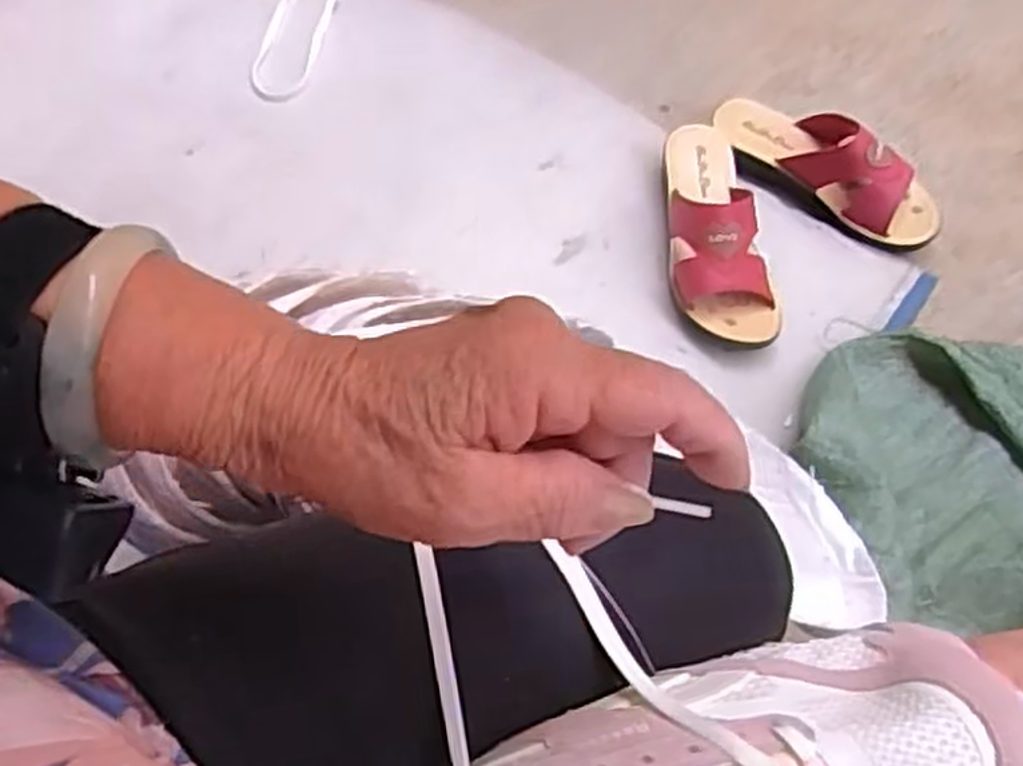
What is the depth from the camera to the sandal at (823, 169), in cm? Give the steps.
Edges: (731, 98), (932, 240)
Actual span across the view ≈ 23.1 cm
Span in the image = √((932 - 731)² + (240 - 98)²) = 246 px
Focal length ≈ 950 px
Distance from the camera = focal length × actual span / span in the image = 950 × 23.1 / 246 = 89.2 cm
